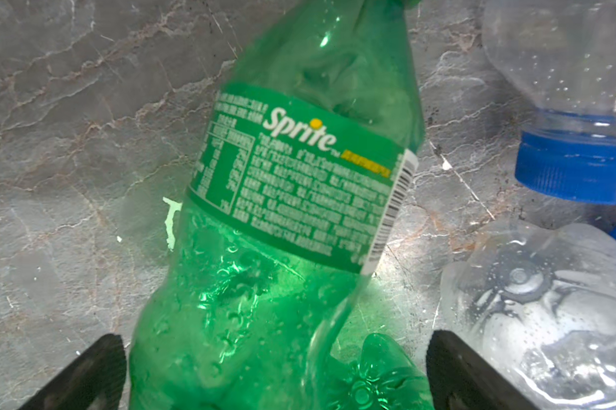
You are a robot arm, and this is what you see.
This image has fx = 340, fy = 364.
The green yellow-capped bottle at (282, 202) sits 5 centimeters from the gripper's fingertips.
